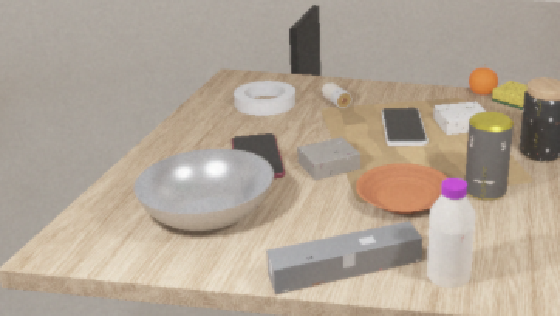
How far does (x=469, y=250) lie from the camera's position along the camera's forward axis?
845 mm

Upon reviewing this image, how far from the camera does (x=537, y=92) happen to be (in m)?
1.08

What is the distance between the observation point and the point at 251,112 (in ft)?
4.45

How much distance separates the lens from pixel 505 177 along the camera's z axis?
1.02 m

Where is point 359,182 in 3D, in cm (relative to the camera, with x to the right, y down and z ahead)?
(11.8, 3.7, 106.5)

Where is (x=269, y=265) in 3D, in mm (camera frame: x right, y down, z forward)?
(-9, 129, 890)

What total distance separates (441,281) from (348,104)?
568 mm

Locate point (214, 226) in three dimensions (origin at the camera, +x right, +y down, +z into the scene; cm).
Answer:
(-8.1, 8.9, 98.1)

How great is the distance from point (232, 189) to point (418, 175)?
279 mm

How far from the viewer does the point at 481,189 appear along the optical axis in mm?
1023

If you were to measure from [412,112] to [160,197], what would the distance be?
497 millimetres

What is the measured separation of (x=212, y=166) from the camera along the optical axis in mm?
1112

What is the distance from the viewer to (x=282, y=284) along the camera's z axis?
87.6cm

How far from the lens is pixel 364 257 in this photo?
88.8 centimetres

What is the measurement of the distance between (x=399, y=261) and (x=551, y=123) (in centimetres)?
38.7

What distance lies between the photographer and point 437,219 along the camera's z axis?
832 mm
